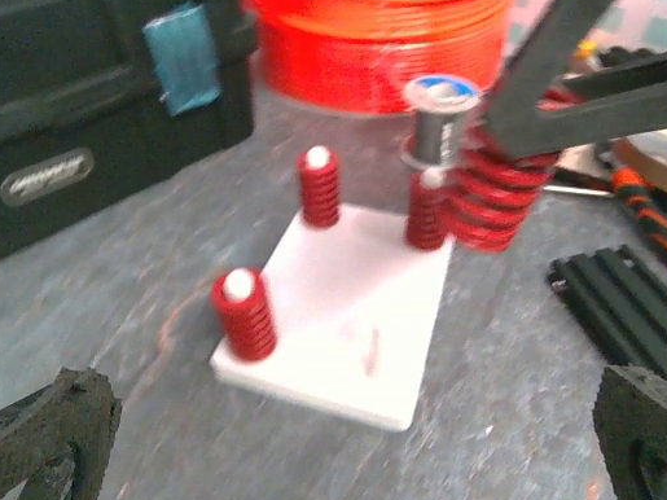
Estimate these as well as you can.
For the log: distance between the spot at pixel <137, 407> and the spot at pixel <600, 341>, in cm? About 28.0 cm, straight-line.
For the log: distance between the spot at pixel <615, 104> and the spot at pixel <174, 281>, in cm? About 31.6 cm, straight-line.
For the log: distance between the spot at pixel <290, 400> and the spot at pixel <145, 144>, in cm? About 24.9 cm, straight-line.
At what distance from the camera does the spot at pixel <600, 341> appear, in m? Somewhere near 0.304 m.
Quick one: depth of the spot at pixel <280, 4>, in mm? Its depth is about 475 mm.
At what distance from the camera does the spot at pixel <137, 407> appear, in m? I'd say 0.297 m.
